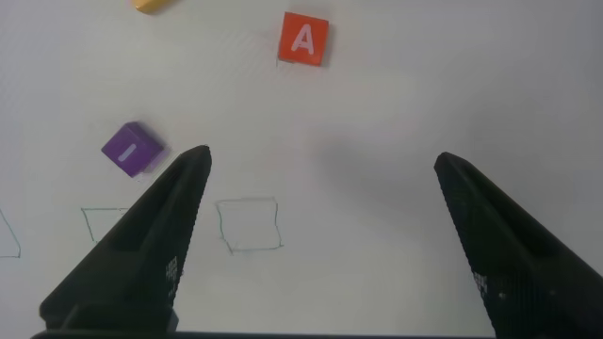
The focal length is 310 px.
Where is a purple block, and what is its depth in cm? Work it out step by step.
Location: (133, 149)
Endpoints: (117, 165), (147, 132)
Apparent span = √((147 - 117)² + (165 - 132)²) = 45 px
Physical span ≈ 3.2 cm
Distance from the camera = focal length × physical span / apparent span = 310 × 3.2 / 45 = 22.0 cm
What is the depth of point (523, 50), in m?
0.23
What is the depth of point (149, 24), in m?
0.21
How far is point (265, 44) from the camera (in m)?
0.22
